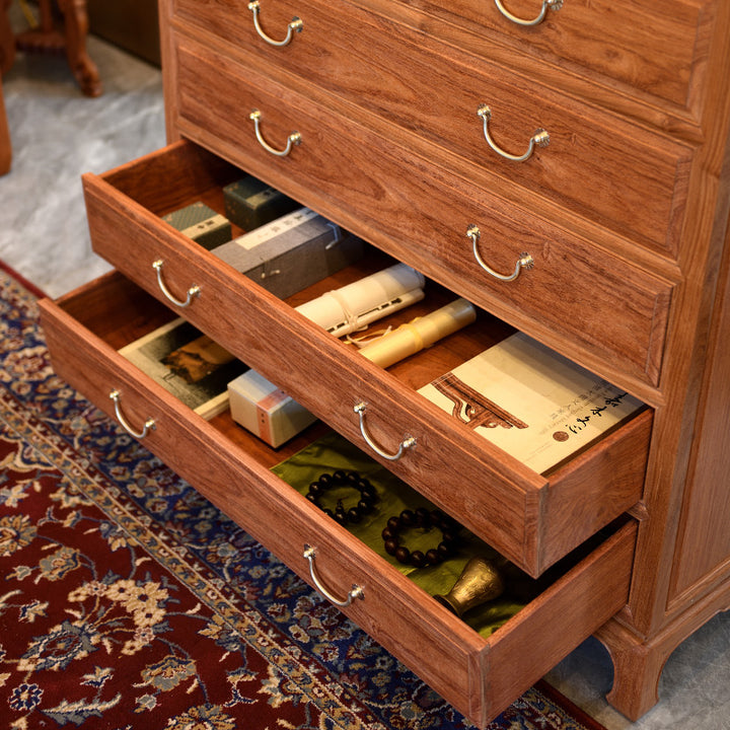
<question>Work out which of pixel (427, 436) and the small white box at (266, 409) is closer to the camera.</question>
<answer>pixel (427, 436)</answer>
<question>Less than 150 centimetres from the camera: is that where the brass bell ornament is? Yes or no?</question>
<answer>No.</answer>
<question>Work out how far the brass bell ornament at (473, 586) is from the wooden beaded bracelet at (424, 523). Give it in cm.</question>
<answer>16</answer>
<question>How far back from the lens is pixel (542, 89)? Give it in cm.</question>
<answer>172</answer>
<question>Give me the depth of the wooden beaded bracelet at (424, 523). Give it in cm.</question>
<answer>206</answer>
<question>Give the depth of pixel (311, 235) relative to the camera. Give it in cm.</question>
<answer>214</answer>
